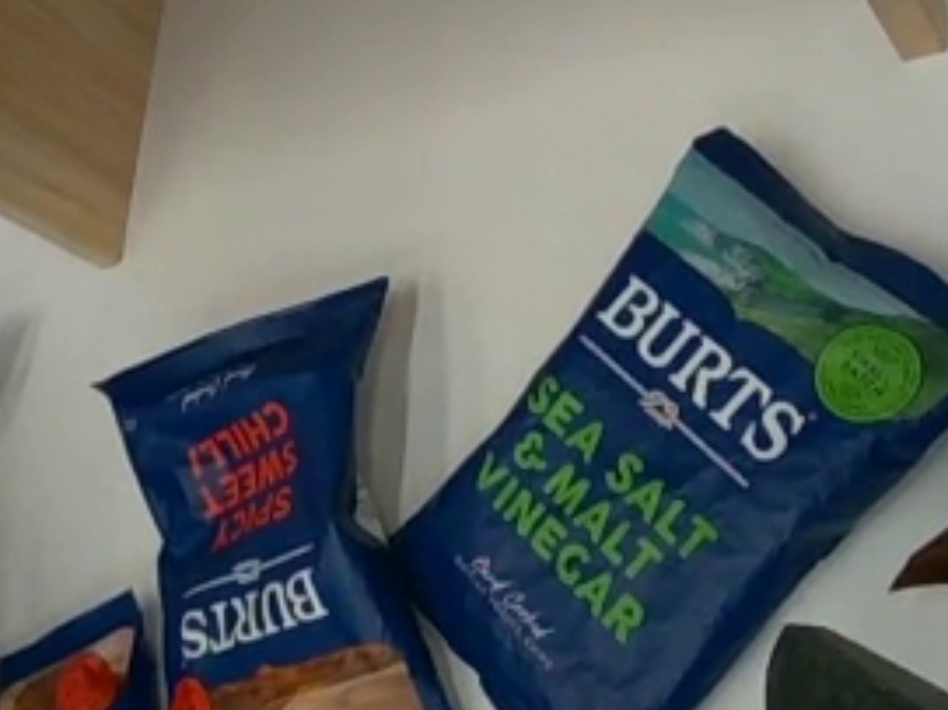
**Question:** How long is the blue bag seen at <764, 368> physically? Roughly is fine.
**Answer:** 0.19 m

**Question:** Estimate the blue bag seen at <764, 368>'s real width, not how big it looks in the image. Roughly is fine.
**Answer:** 0.11 m

